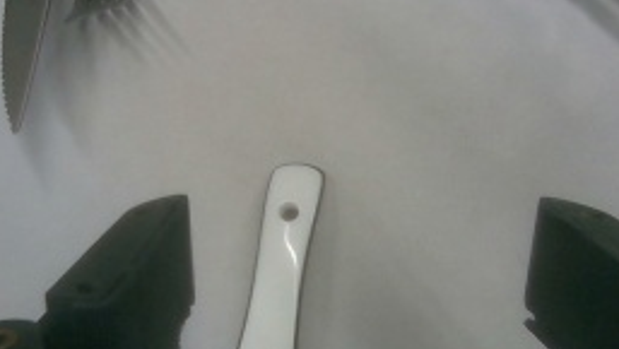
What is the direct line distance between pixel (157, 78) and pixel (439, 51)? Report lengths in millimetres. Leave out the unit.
101

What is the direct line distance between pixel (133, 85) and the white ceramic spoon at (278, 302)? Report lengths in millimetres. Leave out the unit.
97

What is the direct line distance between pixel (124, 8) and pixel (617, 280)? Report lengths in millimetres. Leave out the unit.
190

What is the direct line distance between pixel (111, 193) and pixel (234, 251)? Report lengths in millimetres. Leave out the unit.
47

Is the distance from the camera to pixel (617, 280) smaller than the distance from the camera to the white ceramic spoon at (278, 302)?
yes

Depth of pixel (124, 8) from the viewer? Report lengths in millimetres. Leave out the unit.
203

